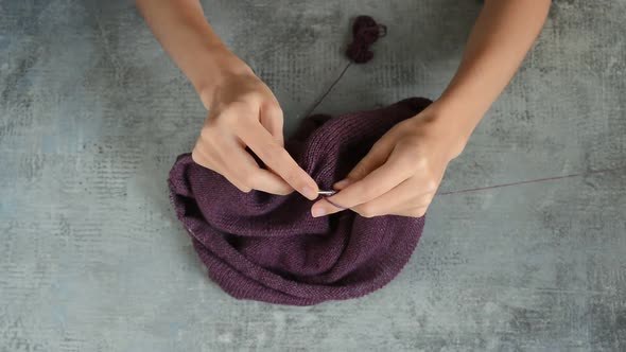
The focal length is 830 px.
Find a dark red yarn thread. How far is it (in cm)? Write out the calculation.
Location: (364, 38)
Edge pixels: (354, 63), (372, 18)
Size in the image = sqrt((372 - 354)**2 + (63 - 18)**2) = 48 px
Real size ~ 5.0 cm
Depth = focal length * real size / size in the image = 830 * 5.0 / 48 = 86.5 cm
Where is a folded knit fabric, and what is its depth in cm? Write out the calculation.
Location: (288, 227)
Edge pixels: (196, 248), (423, 218)
Size in the image = sqrt((423 - 196)**2 + (248 - 218)**2) = 229 px
Real size ~ 21.8 cm
Depth = focal length * real size / size in the image = 830 * 21.8 / 229 = 79.0 cm
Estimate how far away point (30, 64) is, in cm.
87.5
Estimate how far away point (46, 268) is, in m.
0.836
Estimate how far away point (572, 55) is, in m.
0.876
